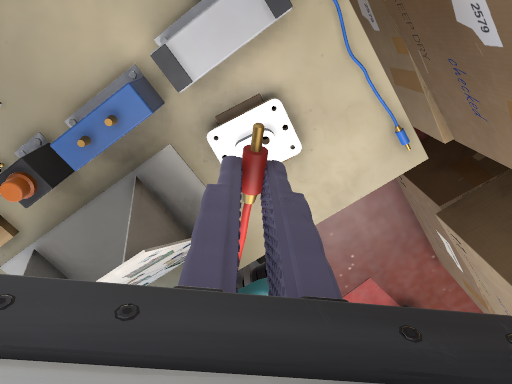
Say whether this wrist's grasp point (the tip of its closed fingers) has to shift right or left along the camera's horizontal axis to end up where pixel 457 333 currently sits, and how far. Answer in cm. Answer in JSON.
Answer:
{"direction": "right", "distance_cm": 4.6}

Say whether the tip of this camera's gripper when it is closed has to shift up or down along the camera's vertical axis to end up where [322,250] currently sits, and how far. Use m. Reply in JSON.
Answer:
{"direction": "down", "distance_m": 0.029}

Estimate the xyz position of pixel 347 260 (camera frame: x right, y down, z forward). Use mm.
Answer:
(451, 338, 1722)

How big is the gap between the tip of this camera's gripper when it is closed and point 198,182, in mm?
405

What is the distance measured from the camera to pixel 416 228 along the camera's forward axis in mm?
1657

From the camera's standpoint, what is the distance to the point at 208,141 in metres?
0.545

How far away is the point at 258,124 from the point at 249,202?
1.88 inches

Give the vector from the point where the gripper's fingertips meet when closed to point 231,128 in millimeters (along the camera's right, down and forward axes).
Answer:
(-35, -89, 329)

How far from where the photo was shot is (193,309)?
0.237ft

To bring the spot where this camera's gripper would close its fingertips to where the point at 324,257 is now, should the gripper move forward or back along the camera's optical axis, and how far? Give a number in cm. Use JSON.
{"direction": "back", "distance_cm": 9.2}

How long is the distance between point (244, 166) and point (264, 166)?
11 millimetres

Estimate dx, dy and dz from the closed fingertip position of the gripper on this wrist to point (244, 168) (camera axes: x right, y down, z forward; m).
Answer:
(-0.004, -0.004, -0.014)

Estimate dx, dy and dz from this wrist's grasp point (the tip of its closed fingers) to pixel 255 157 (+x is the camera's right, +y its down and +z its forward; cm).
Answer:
(0.2, -1.0, -2.1)

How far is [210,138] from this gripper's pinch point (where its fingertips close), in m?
0.350

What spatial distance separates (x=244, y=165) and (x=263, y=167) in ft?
0.035

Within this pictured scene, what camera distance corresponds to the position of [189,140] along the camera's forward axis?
0.574 meters

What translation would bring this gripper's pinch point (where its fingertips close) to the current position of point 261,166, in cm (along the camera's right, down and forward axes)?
(0.6, -0.5, -1.6)

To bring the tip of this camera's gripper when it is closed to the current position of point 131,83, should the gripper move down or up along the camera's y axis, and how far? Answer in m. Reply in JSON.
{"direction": "up", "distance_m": 0.135}

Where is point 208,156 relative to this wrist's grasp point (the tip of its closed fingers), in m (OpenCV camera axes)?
(-0.077, -0.051, 0.378)

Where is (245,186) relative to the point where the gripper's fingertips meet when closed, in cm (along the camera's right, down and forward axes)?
(-0.3, 0.6, -1.0)
